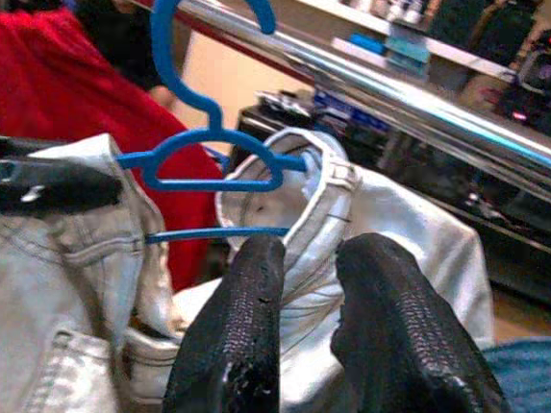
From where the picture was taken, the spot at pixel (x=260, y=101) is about 39.8 inches away.
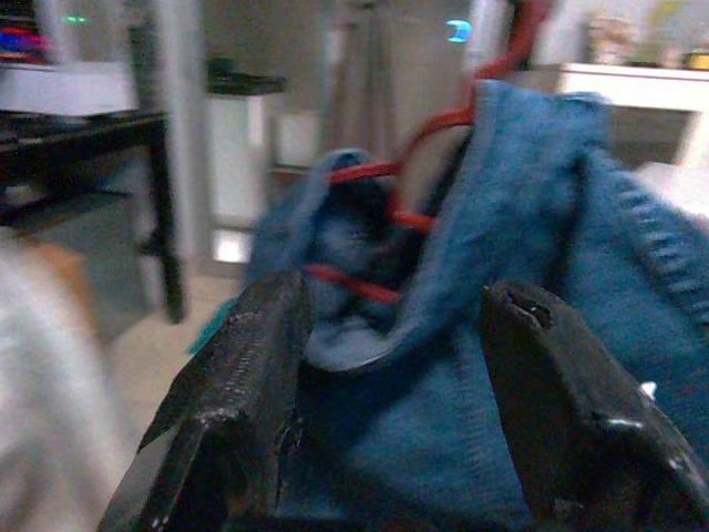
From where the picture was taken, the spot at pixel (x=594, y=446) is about 2.4 inches away.
